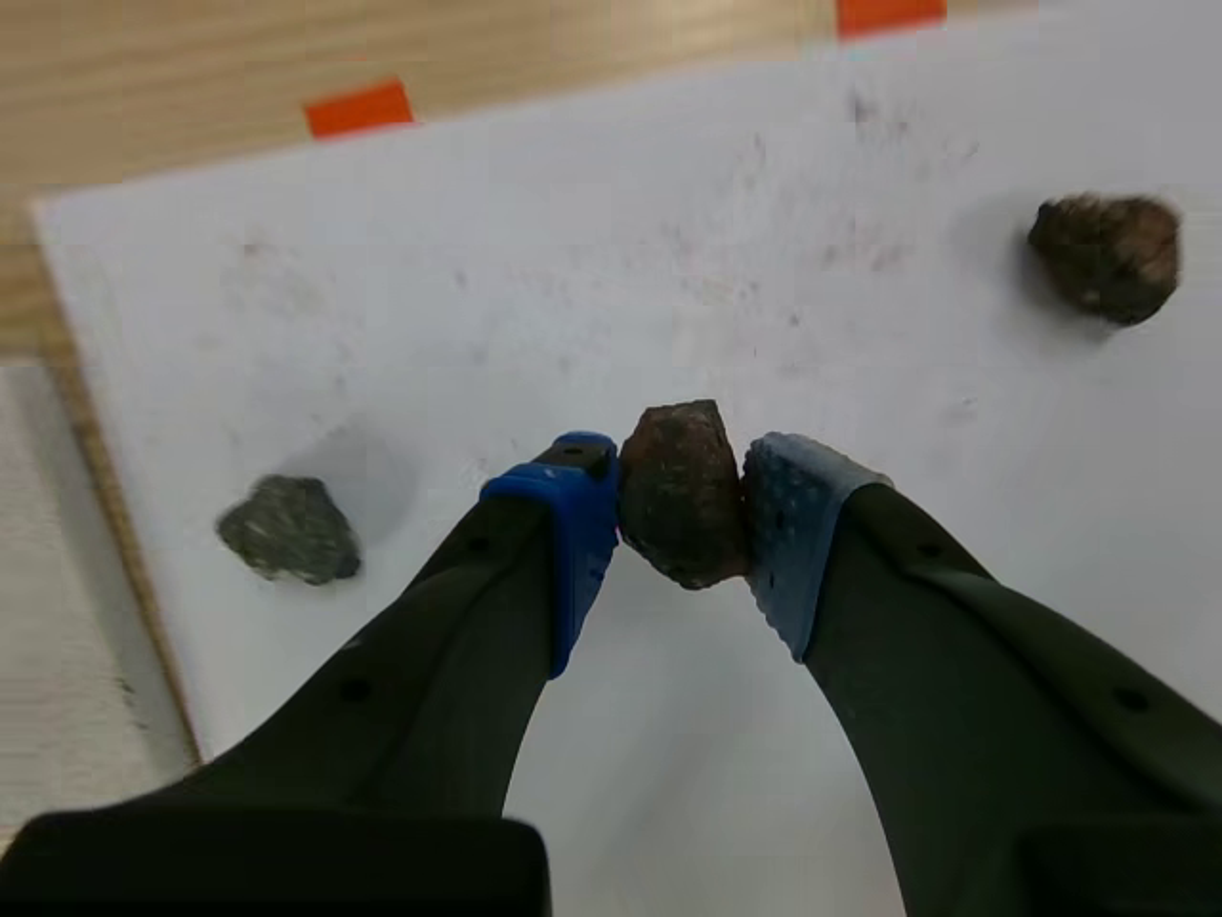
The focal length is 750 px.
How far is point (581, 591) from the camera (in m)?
0.130
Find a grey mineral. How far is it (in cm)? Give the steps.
Position in the image: (289, 530)
Edge pixels: (250, 488), (336, 580)
Size in pixels = √((336 - 250)² + (580 - 488)²) = 126 px
Actual size ≈ 2.4 cm
Distance = focal length · actual size / size in pixels = 750 · 2.4 / 126 = 14.3 cm
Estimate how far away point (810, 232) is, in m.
0.148
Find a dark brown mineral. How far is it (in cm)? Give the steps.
Position in the image: (1106, 255)
Edge pixels: (1099, 318), (1107, 198)
Size in pixels = √((1107 - 1099)² + (318 - 198)²) = 120 px
Actual size ≈ 2.2 cm
Distance = focal length · actual size / size in pixels = 750 · 2.2 / 120 = 13.8 cm
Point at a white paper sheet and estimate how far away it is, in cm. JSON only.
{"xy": [575, 251], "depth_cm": 14.9}
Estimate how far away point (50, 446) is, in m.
0.149
